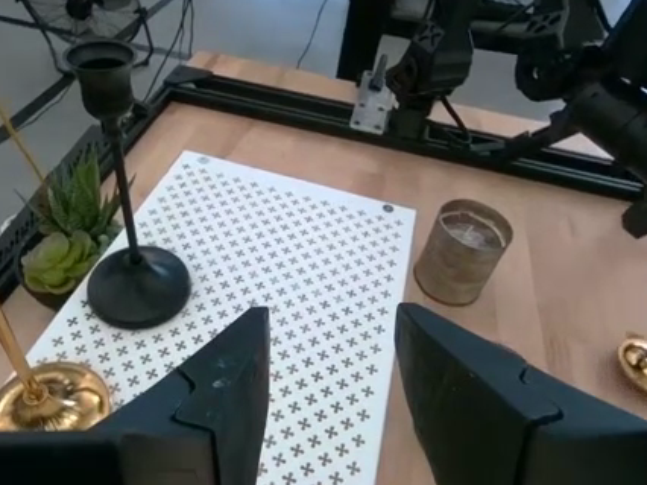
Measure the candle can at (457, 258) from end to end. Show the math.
Real span ≈ 11.2 cm
Edge pixels: (437, 300), (485, 205)
Span in pixels = √((485 − 437)² + (300 − 205)²) = 106 px
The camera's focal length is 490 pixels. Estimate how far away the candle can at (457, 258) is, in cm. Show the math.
Depth = focal length × real span / span in pixels = 490 × 11.2 / 106 = 51.8 cm
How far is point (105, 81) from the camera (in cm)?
21.6
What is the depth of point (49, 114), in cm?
219.2
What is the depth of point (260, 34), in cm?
273.1
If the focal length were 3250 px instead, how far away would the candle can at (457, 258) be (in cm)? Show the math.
Depth = focal length × real span / span in pixels = 3250 × 11.2 / 106 = 343.4 cm
